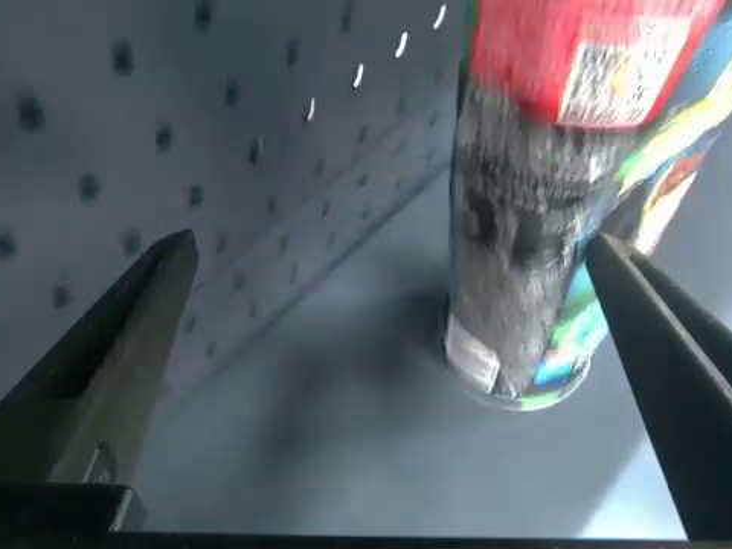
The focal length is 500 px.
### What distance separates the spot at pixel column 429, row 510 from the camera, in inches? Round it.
8 inches.

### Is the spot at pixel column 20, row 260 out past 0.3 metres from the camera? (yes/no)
No.

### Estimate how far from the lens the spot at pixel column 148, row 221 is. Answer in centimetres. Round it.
15 centimetres.

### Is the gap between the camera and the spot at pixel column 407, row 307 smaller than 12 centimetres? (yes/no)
No.

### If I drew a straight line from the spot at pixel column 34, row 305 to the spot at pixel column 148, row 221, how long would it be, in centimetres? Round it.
4 centimetres.

